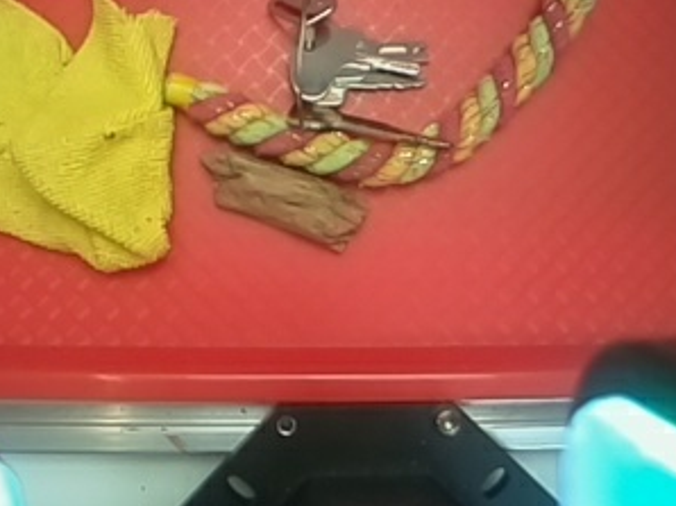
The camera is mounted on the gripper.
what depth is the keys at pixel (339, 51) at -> 28.4 cm.
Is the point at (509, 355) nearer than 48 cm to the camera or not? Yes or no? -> Yes.
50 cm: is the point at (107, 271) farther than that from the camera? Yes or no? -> No.
